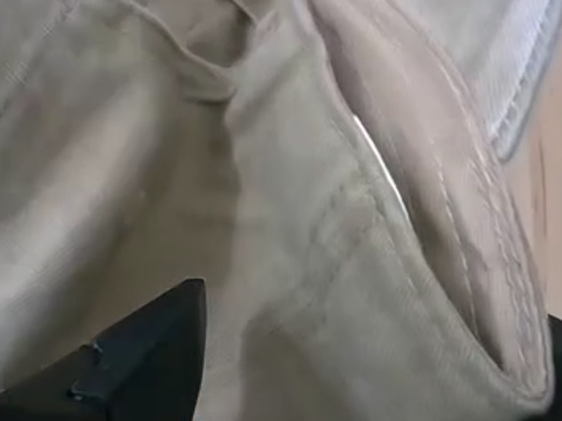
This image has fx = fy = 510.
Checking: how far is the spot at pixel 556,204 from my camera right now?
about 0.171 m
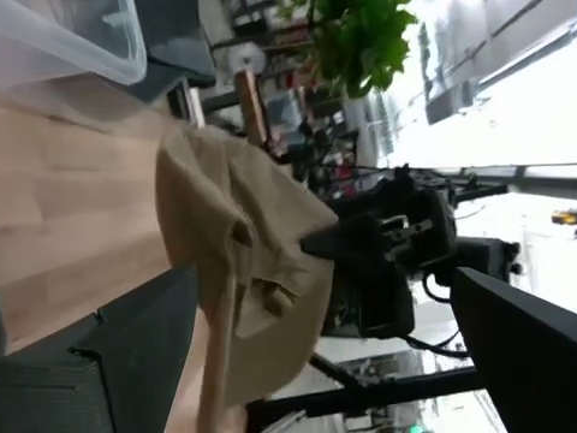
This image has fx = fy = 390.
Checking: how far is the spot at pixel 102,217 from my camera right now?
about 0.432 m
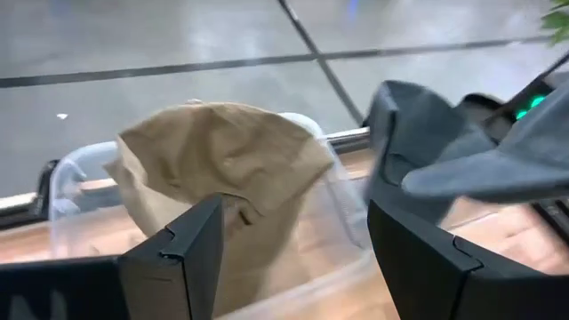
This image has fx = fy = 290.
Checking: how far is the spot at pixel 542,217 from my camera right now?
about 0.526 m
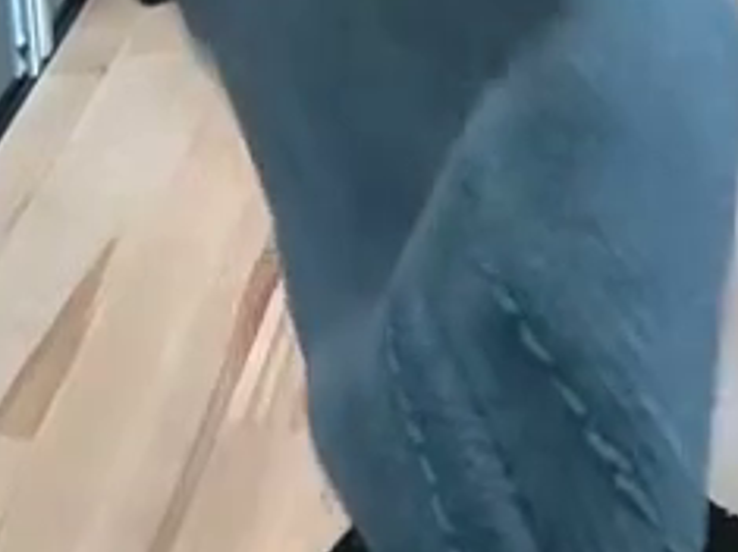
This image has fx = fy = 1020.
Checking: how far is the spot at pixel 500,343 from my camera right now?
about 0.075 m
